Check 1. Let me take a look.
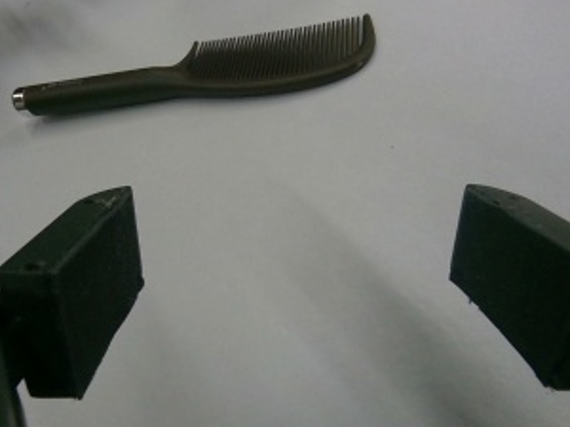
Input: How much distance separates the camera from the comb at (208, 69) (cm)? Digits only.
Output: 22.5
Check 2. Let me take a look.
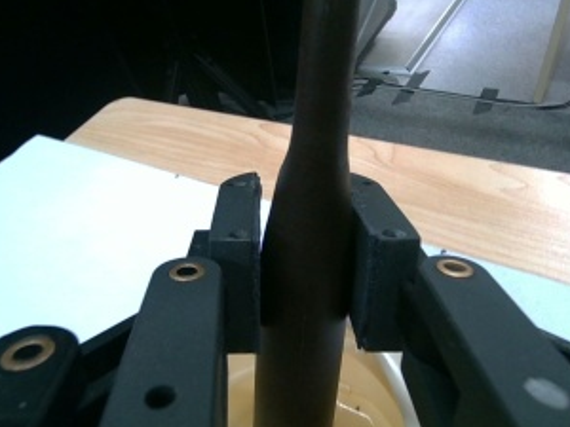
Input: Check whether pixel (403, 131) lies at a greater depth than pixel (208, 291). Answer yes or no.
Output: Yes
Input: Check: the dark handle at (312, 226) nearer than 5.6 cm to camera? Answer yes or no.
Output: No
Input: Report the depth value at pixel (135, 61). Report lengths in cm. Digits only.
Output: 118.9
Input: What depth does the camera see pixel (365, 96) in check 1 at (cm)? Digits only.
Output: 19.5
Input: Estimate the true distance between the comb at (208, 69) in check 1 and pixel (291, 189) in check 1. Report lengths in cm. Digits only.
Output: 9.5
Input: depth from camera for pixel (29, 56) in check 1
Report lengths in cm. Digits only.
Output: 31.9
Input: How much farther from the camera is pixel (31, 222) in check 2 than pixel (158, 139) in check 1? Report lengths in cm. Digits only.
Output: 9.6
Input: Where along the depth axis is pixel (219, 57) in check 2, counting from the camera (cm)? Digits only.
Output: 130.9
